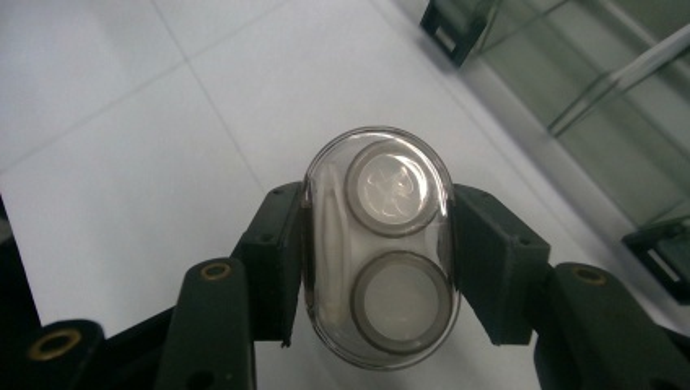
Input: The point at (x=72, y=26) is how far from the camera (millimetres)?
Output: I'd say 188 millimetres.
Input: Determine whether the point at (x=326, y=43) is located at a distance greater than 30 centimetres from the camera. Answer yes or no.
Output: No
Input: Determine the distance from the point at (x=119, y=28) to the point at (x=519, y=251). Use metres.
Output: I'd say 0.216 metres.
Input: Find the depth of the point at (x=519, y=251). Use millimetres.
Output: The point at (x=519, y=251) sits about 66 millimetres away.
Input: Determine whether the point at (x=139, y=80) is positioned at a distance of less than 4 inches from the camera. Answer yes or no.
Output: No
